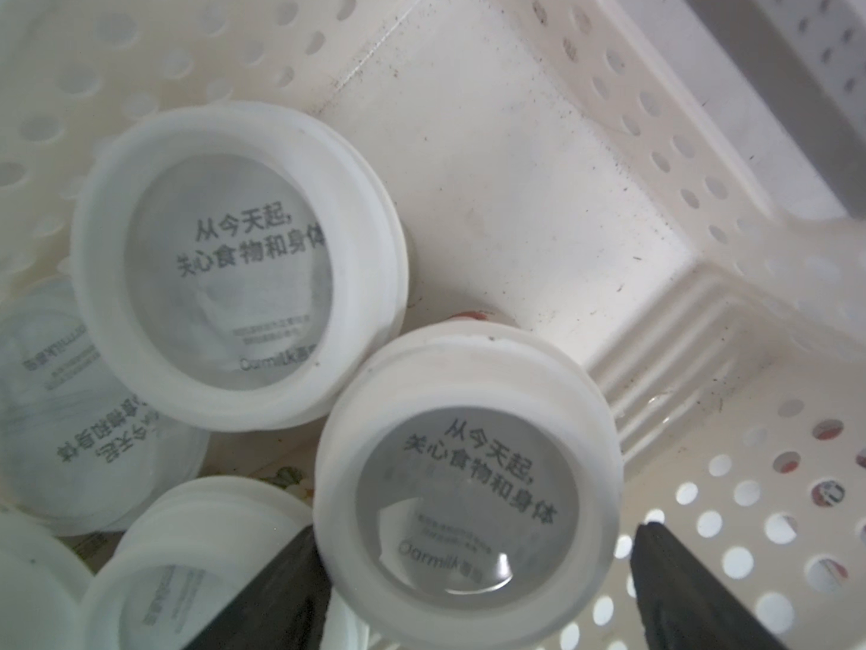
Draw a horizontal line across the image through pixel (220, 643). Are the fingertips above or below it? The fingertips appear above pixel (220, 643) in the image.
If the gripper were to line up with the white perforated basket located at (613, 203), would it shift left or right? Right, no doubt.
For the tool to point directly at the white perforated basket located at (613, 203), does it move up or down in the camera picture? Move the hand up.
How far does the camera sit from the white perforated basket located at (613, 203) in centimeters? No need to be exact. About 15 cm from the camera.
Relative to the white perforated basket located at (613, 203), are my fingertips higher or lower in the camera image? In the camera image, the fingertips appear lower than the white perforated basket located at (613, 203).
